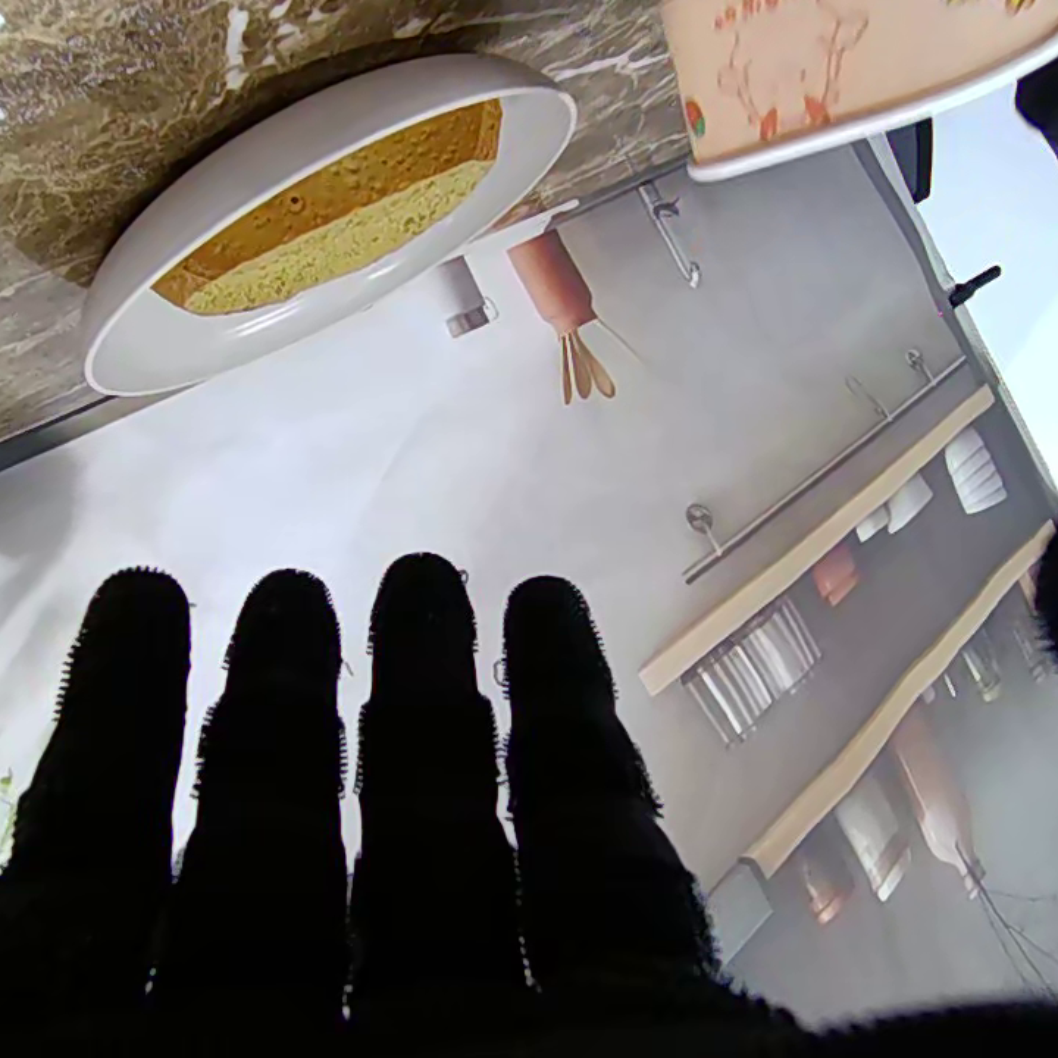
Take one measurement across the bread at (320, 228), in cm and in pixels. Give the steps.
Real size ≈ 16.0 cm
Edge pixels: (173, 302), (498, 139)
Apparent size = √((498 - 173)² + (302 - 139)²) = 364 px
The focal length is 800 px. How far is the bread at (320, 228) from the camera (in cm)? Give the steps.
Distance = focal length · real size / apparent size = 800 · 16.0 / 364 = 35.2 cm
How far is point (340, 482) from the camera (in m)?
0.712
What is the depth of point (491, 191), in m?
0.430
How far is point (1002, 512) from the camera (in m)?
1.108
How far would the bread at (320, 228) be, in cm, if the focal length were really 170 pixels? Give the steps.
Distance = focal length · real size / apparent size = 170 · 16.0 / 364 = 7.5 cm
